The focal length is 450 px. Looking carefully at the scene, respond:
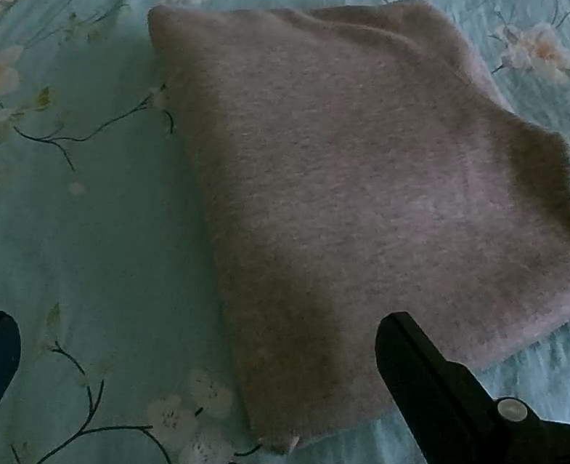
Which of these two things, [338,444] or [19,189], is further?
[19,189]

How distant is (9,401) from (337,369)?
0.167 m

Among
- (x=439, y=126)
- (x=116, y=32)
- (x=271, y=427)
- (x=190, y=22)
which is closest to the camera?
(x=271, y=427)

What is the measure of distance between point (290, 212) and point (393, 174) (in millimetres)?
64

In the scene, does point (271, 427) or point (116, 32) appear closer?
point (271, 427)

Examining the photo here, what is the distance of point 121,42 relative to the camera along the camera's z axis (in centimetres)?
36.6

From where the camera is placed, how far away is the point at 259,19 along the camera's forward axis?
322mm

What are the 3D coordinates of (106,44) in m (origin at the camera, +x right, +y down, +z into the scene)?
(-0.162, -0.173, 0.366)

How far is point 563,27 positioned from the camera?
15.68 inches

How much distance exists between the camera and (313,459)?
0.189 meters

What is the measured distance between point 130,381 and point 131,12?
1.160 ft

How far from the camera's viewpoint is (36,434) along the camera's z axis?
0.186m

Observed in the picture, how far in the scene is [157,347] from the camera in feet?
0.721

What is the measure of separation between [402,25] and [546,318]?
0.778 feet

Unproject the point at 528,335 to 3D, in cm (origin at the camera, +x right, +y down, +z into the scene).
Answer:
(12.7, 5.4, 20.2)

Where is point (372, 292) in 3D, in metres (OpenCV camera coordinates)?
(0.041, 0.028, 0.204)

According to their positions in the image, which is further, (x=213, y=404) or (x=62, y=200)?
(x=62, y=200)

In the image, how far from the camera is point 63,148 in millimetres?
300

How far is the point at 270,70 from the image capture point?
0.895 feet

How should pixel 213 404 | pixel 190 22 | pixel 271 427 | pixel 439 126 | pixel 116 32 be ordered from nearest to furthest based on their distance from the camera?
1. pixel 271 427
2. pixel 213 404
3. pixel 439 126
4. pixel 190 22
5. pixel 116 32

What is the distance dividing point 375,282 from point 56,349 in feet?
0.552

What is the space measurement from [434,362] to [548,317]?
0.153 meters

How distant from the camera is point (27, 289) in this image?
0.765ft
